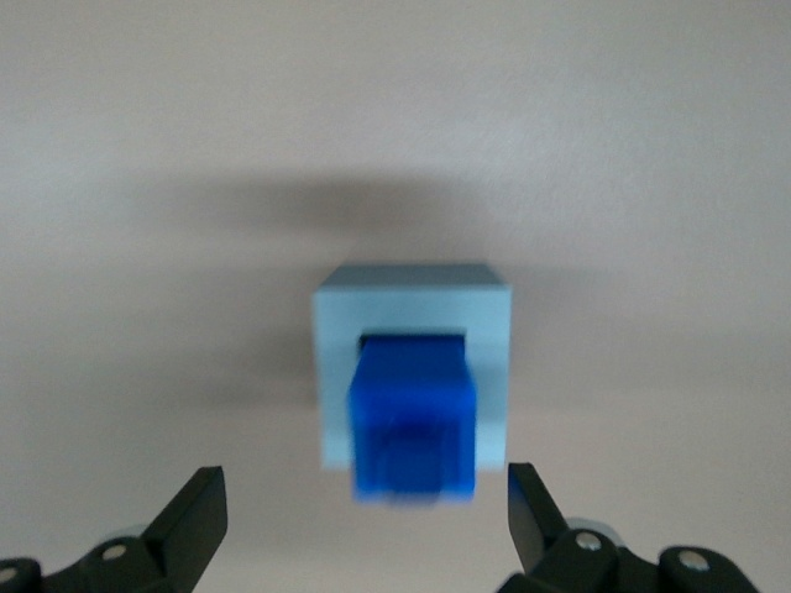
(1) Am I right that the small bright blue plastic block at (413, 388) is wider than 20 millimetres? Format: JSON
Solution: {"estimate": true}
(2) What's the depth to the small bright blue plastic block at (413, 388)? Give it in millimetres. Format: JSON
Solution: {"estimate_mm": 173}
